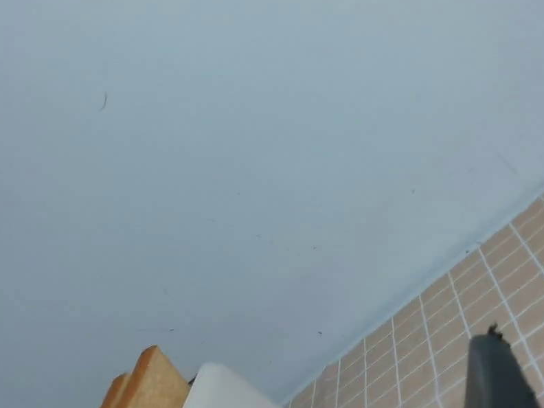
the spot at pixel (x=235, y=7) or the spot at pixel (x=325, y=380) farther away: The spot at pixel (x=325, y=380).
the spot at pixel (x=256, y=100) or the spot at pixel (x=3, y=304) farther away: The spot at pixel (x=3, y=304).
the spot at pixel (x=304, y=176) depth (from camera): 76.8 cm.
